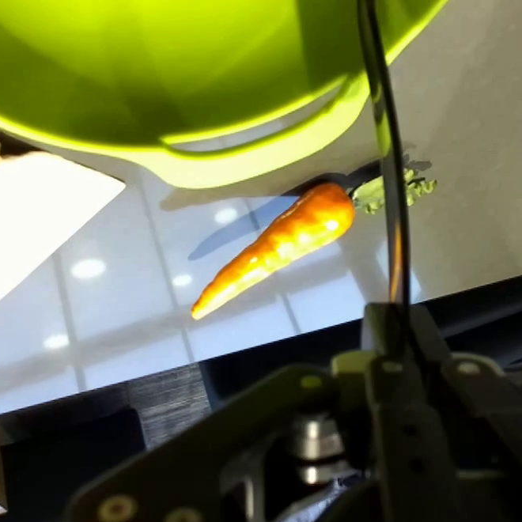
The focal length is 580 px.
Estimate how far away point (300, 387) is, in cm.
11.7
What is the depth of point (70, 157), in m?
0.319
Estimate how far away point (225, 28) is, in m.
0.220
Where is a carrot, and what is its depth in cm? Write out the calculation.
Pixel: (314, 222)
Opposite edges: (199, 297), (348, 197)
Size in the image = √((348 − 199)² + (297 − 197)²) = 179 px
Real size ≈ 12.7 cm
Depth = focal length × real size ÷ size in the image = 580 × 12.7 ÷ 179 = 41.2 cm
